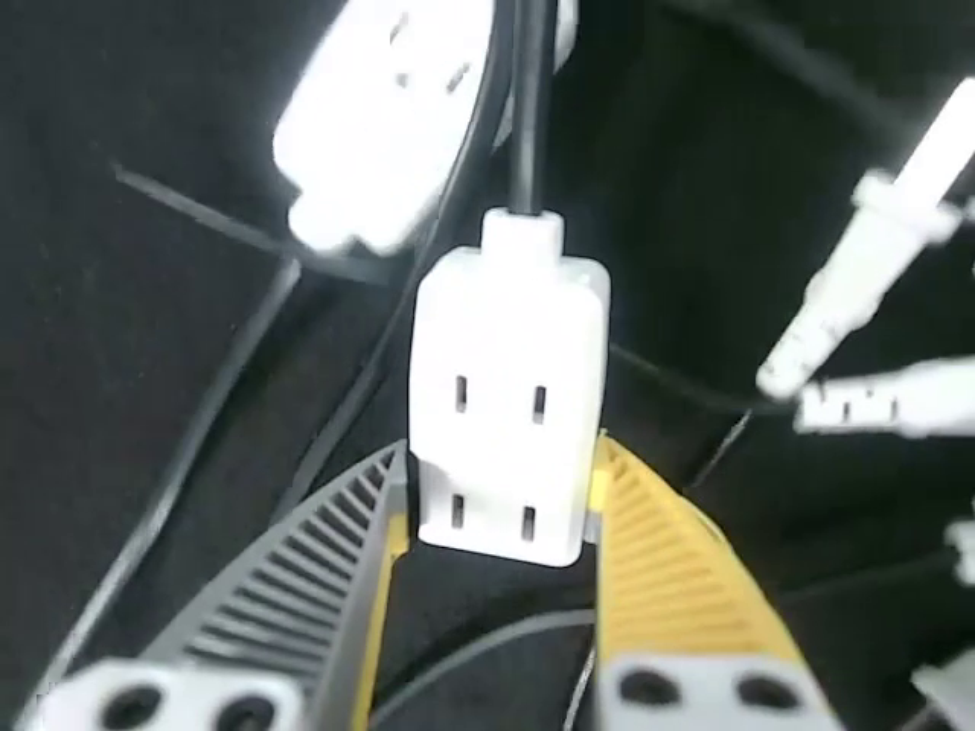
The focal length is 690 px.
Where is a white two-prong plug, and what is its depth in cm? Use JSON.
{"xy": [512, 312], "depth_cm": 10.3}
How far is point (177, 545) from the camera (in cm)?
15.6
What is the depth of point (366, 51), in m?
0.112
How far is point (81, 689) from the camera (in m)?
0.069
